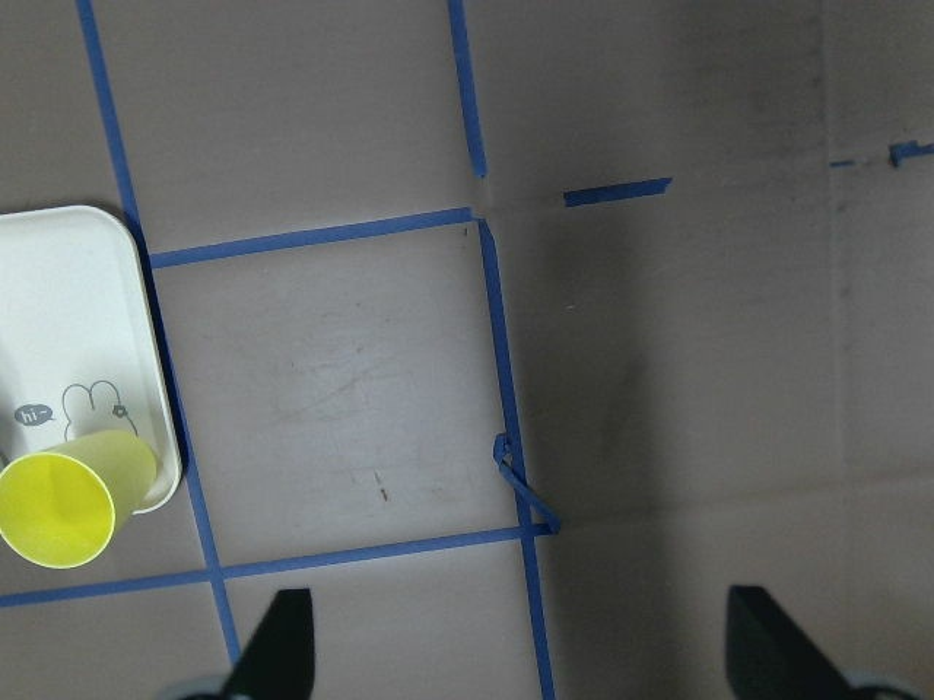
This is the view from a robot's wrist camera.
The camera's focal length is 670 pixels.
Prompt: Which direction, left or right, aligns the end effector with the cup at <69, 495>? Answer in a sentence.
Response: To bring the tool in line with the cup at <69, 495>, nudge it left.

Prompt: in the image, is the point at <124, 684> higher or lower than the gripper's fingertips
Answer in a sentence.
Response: In the image, the point at <124, 684> appears lower than the gripper's fingertips.

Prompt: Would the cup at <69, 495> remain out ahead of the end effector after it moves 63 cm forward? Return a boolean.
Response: false

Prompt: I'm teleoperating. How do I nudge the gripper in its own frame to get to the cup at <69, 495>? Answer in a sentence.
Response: You'd move 29.4 cm to the left, 7.5 cm down and 30.6 cm forward.

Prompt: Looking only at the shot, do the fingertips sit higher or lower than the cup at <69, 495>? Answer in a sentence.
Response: In the shot, the fingertips appear lower than the cup at <69, 495>.

